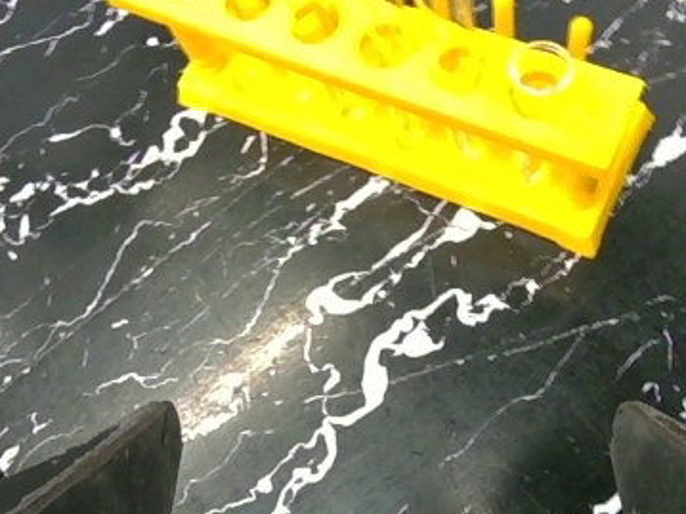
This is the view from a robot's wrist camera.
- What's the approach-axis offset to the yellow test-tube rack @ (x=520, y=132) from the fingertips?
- 15.0 cm.
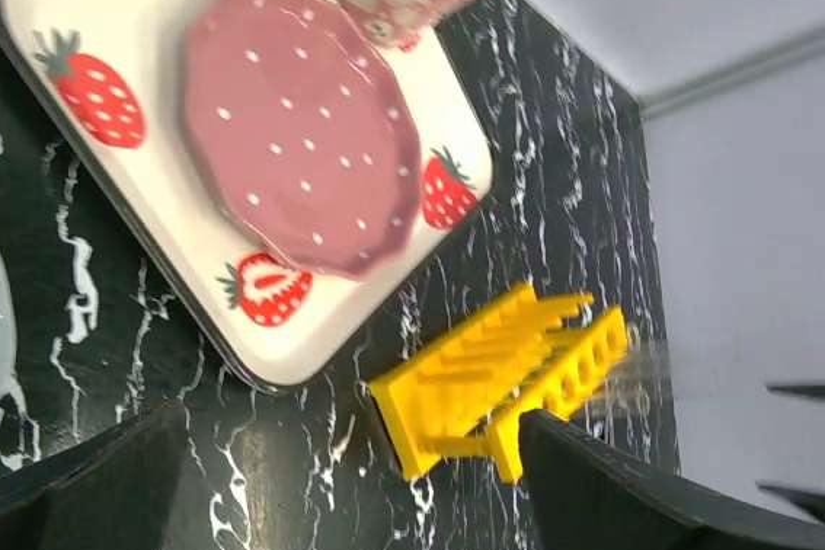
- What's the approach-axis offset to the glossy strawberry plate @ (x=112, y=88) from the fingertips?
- 21.2 cm.
